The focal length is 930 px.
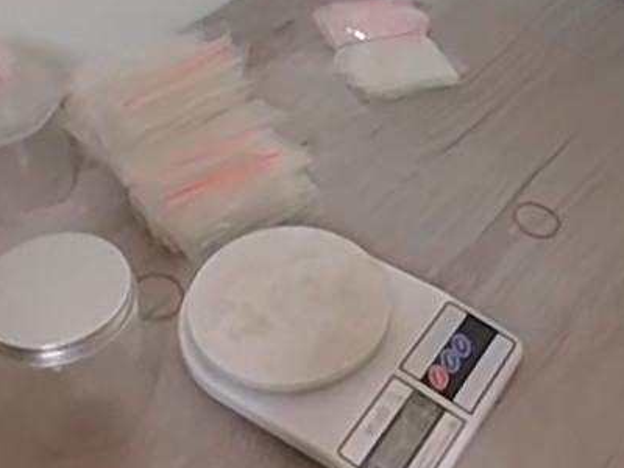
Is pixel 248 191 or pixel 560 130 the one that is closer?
pixel 248 191

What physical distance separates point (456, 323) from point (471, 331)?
0.012 meters

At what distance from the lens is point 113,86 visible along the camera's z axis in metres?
0.699

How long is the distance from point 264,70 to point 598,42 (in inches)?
13.16

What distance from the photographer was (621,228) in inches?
29.33

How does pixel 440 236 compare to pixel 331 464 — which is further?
pixel 440 236

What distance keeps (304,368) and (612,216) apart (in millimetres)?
308

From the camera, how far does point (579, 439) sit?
60.6 cm

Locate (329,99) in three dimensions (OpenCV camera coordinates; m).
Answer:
(0.017, -0.124, 0.842)

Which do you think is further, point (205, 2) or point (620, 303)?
point (205, 2)

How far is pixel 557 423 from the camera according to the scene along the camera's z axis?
61.3cm

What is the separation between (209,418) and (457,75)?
0.416 metres

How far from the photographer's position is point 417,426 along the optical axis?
0.599 meters

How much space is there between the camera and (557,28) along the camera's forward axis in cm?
89.3

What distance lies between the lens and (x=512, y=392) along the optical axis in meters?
0.625

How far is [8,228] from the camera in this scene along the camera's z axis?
74.1 cm

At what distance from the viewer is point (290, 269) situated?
2.168 ft

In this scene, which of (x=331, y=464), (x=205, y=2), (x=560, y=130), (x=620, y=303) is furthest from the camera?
(x=205, y=2)

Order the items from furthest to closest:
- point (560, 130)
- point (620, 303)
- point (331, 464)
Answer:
point (560, 130)
point (620, 303)
point (331, 464)

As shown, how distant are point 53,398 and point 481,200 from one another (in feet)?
1.190

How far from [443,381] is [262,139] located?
24.6cm

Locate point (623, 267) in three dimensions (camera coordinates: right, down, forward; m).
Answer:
(0.242, 0.026, 0.714)

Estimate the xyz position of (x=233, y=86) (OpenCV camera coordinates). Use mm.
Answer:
(-63, -119, 743)
